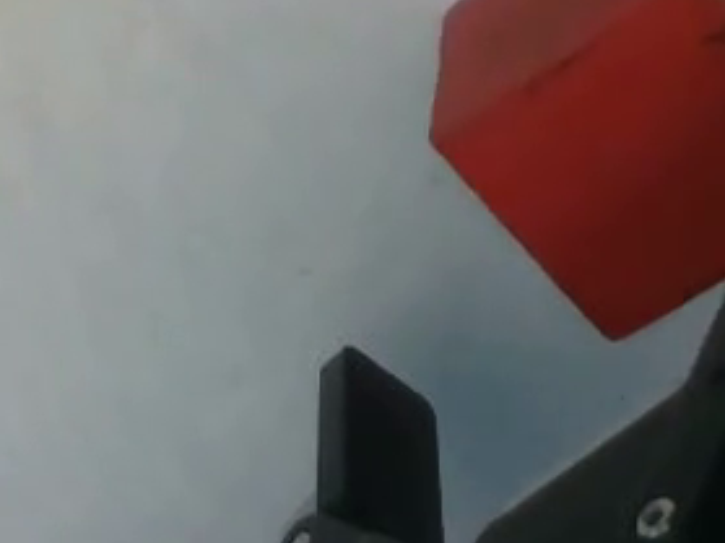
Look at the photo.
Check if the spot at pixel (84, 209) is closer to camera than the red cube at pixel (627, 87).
No.
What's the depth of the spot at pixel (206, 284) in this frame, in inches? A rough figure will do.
It's roughly 13 in from the lens.
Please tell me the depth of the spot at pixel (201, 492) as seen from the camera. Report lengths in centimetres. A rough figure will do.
Maybe 36 cm.
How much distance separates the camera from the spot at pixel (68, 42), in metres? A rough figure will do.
The camera is 0.30 m from the spot at pixel (68, 42).
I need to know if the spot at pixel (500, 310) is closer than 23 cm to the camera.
No.
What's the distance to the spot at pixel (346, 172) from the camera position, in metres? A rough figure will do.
It's about 0.31 m away.
